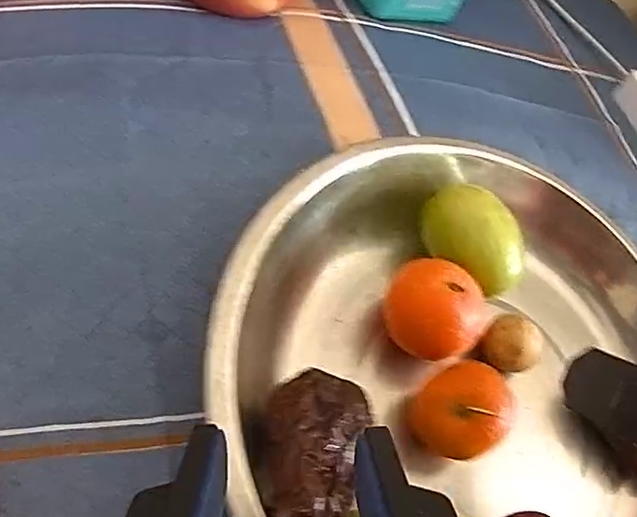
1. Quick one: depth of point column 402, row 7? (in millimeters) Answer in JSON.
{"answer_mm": 338}
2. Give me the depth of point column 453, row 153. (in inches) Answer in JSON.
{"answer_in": 9.7}
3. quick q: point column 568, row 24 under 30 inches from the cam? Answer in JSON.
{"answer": true}
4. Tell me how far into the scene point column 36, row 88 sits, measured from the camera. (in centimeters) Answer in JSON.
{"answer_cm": 22.9}
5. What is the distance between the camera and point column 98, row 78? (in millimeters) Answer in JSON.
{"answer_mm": 242}
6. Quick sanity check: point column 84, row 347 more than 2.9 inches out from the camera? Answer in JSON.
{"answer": true}
